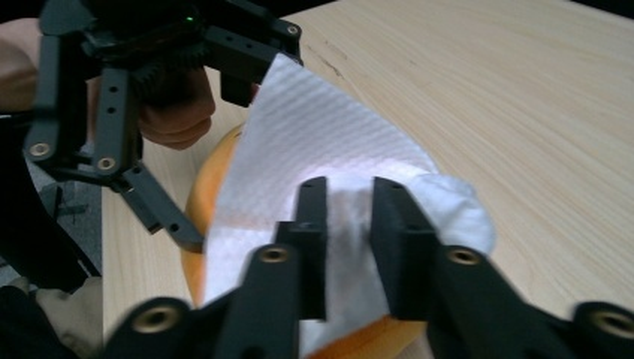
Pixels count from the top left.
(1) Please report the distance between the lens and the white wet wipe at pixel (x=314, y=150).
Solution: 4.6 in or so.
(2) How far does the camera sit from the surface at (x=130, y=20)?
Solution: The surface at (x=130, y=20) sits about 5.7 in away.
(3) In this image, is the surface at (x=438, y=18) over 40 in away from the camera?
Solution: nope
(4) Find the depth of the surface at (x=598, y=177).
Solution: Depth: 9.3 in.
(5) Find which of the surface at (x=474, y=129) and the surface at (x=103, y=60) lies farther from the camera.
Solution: That's the surface at (x=474, y=129).
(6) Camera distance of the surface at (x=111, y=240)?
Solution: The surface at (x=111, y=240) sits about 9.8 in away.
